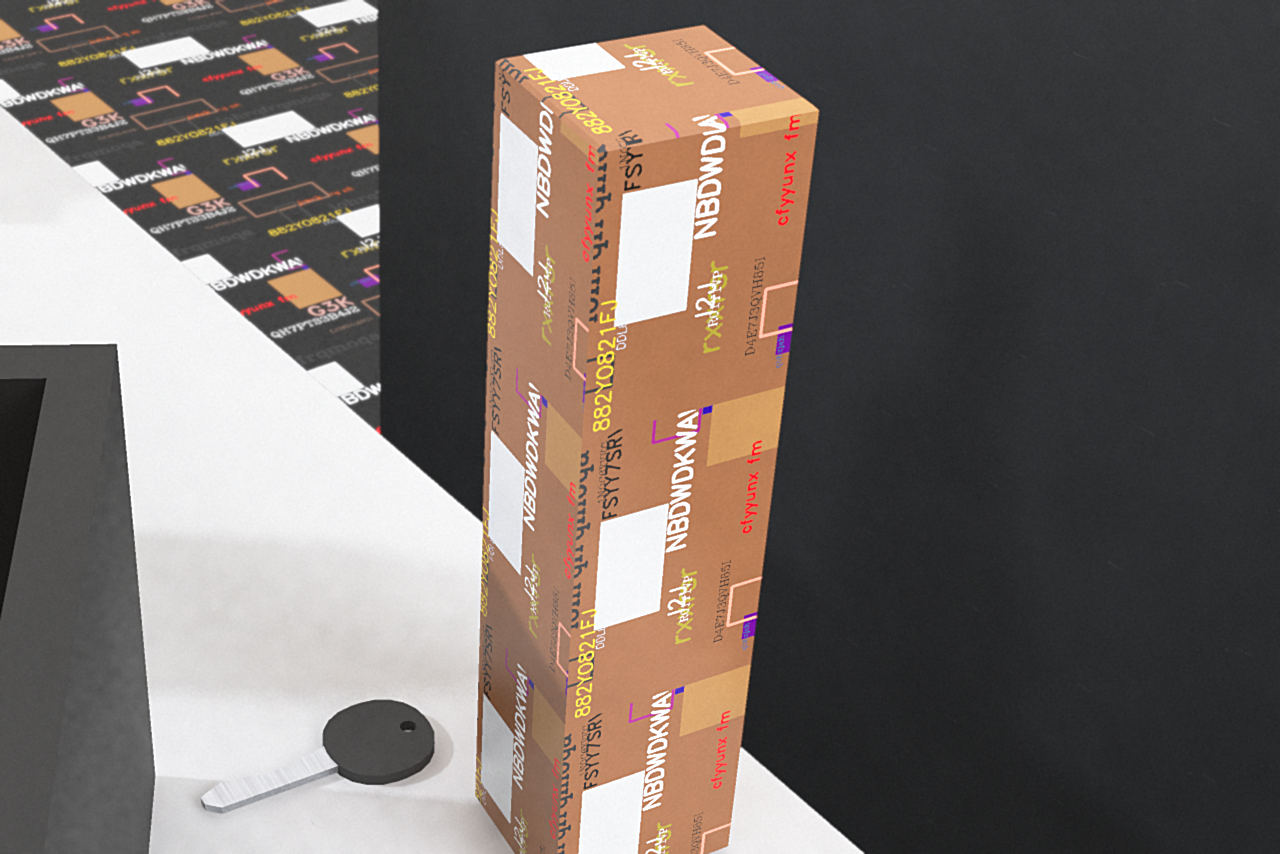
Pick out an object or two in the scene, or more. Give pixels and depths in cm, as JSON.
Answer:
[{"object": "box", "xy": [631, 433], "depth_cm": 39.7}]

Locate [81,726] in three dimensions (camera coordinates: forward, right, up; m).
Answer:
(0.355, -0.095, -0.051)

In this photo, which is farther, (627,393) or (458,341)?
(458,341)

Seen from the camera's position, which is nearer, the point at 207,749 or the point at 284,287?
the point at 207,749

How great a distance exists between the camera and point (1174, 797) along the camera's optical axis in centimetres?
84.5

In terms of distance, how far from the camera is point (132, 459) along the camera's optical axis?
0.60m

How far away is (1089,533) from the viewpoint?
836 mm

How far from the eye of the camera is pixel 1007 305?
0.83 metres

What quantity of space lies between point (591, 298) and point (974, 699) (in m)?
0.59

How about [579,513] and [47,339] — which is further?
[47,339]

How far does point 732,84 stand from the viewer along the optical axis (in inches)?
15.10

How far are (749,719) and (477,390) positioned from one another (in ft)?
0.84

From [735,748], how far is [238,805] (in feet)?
0.38

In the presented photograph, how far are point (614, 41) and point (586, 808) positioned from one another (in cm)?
16.5

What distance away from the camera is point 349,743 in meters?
0.50

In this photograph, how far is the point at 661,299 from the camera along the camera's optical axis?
383mm

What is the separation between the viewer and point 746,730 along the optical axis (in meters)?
1.08

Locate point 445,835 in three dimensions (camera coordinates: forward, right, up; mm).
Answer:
(481, -45, -95)
